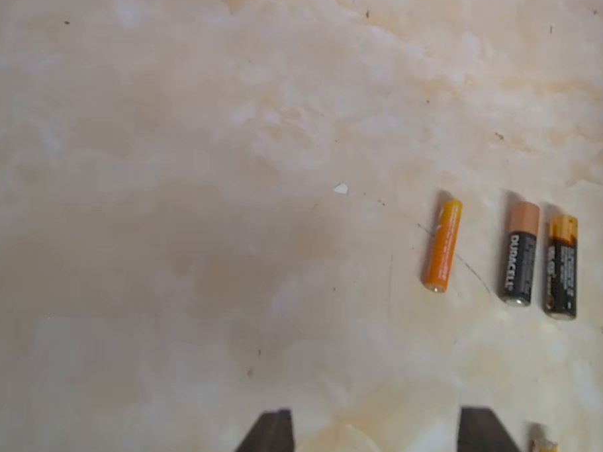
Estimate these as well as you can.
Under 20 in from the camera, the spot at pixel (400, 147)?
Yes.
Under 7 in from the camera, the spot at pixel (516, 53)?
No.
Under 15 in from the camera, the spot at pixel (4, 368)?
Yes.
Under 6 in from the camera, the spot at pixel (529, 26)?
No.
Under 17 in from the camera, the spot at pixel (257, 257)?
Yes.
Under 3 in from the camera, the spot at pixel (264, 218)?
No.
